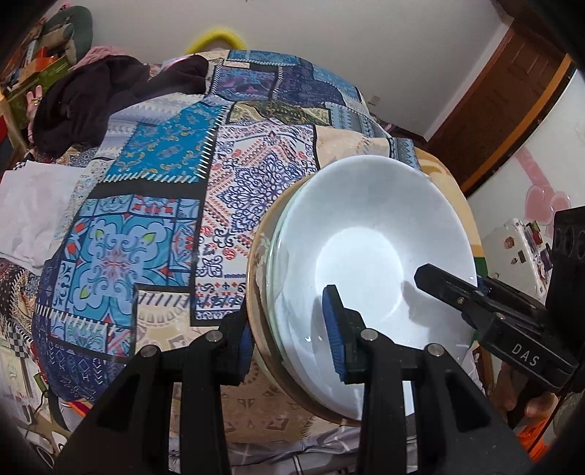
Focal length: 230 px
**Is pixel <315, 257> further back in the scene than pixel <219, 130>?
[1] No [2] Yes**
[1]

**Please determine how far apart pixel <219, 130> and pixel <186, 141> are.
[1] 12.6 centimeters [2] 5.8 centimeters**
[2]

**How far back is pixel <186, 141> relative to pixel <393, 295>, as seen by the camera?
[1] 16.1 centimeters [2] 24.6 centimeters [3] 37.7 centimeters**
[1]

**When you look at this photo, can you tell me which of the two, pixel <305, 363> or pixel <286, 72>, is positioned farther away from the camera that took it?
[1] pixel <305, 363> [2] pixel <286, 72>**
[2]

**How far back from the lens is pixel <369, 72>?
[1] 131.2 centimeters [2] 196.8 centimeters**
[1]

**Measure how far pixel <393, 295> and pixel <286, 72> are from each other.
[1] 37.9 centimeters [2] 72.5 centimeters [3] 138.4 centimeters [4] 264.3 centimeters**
[2]

